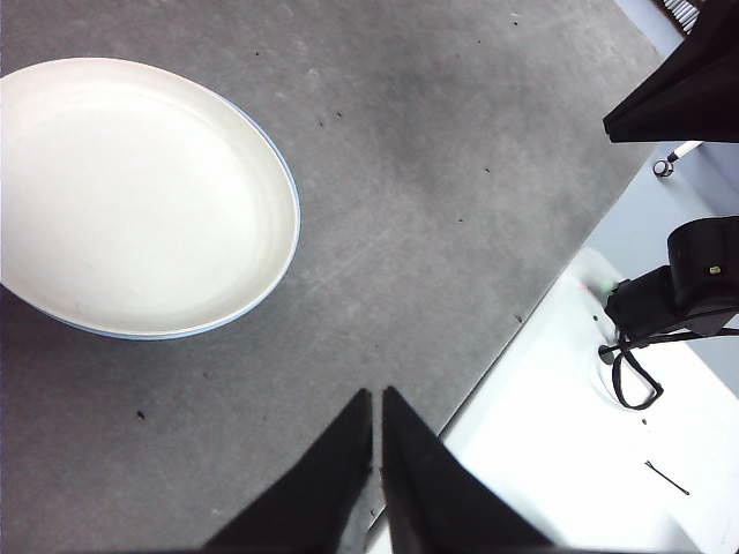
depth of the white plate at (133, 196)
Use cm. No need to be exact. Format: JSON

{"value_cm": 34}

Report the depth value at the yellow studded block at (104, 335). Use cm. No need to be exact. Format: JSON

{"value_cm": null}

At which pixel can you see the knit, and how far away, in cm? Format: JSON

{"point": null, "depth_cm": null}

